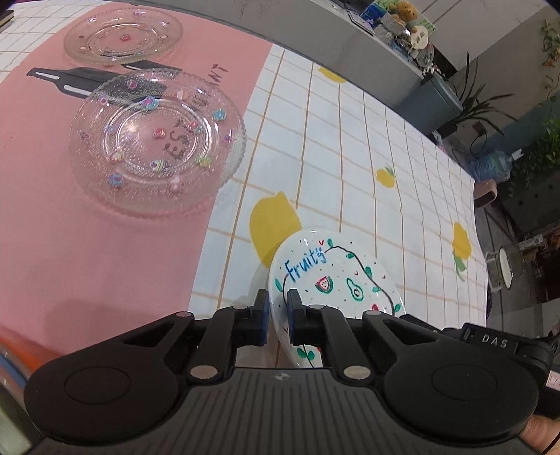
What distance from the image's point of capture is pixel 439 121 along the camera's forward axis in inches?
44.45

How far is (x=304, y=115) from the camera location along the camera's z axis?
0.288 metres

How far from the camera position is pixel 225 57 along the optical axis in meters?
0.265

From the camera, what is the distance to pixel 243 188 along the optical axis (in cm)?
21.5

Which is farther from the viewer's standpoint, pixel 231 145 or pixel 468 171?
pixel 468 171

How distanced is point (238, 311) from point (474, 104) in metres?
1.931

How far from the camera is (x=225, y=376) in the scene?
0.060 metres

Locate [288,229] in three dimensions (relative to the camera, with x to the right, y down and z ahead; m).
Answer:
(0.006, -0.005, 0.223)

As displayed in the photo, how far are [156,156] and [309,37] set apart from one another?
1287mm

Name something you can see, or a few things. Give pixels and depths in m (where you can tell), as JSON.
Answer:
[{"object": "grey counter", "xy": [350, 42], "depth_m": 1.031}, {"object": "pink mat", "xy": [70, 245], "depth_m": 0.135}, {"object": "black flat utensil", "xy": [70, 79]}]

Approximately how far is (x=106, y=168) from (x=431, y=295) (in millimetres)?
374

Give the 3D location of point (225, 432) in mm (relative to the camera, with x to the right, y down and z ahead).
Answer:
(-11, 39, 40)

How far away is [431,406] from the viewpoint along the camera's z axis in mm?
42

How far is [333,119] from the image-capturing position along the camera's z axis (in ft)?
1.028

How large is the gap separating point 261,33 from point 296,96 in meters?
1.132

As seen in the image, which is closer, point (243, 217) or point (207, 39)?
point (243, 217)

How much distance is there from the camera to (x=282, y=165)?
24.3cm
